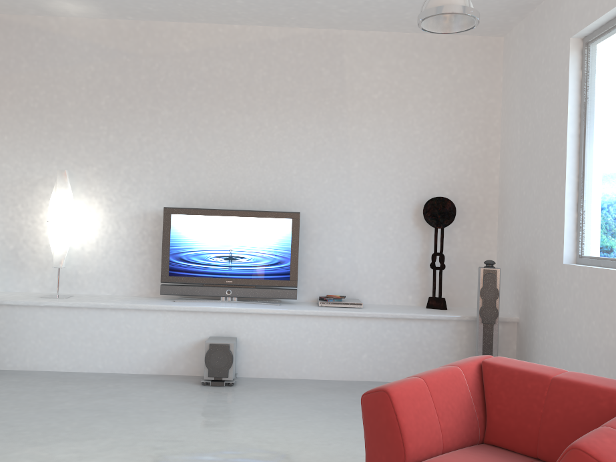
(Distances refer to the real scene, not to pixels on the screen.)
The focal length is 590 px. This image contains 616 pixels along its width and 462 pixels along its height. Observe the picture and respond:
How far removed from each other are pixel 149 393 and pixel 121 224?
195 cm

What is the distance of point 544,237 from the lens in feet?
16.7

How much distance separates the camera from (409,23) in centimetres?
590

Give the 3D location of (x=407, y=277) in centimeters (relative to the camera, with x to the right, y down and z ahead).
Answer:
(104, 48, 618)

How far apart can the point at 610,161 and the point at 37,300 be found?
4954 mm

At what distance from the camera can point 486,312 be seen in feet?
17.3

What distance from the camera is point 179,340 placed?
217 inches

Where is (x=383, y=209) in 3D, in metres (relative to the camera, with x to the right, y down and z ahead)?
(0.79, -0.22, 6.18)

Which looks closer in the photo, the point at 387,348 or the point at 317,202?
the point at 387,348

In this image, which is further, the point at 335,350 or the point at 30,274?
the point at 30,274

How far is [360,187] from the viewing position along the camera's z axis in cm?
617

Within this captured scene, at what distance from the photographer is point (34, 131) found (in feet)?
19.9

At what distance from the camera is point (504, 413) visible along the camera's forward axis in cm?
292

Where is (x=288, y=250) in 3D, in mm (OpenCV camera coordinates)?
(-193, 189, 5900)

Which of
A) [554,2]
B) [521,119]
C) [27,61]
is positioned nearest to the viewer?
[554,2]

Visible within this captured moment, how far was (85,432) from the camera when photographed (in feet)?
12.8

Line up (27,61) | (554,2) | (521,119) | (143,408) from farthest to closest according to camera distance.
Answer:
(27,61), (521,119), (554,2), (143,408)

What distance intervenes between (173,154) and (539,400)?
4.41 meters

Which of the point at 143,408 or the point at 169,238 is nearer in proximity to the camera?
the point at 143,408

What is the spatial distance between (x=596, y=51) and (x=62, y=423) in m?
4.77

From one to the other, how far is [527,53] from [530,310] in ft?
7.86

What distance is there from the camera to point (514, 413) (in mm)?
2887

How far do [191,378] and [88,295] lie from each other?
1.46m
